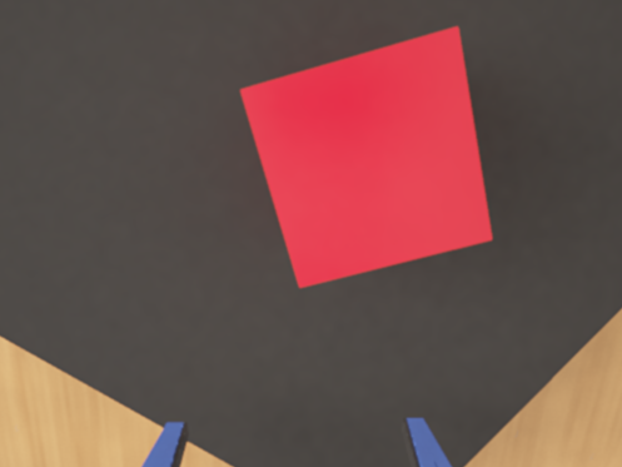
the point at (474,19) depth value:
10.3 cm
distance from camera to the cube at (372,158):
7.7 cm
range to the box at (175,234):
11.7 cm
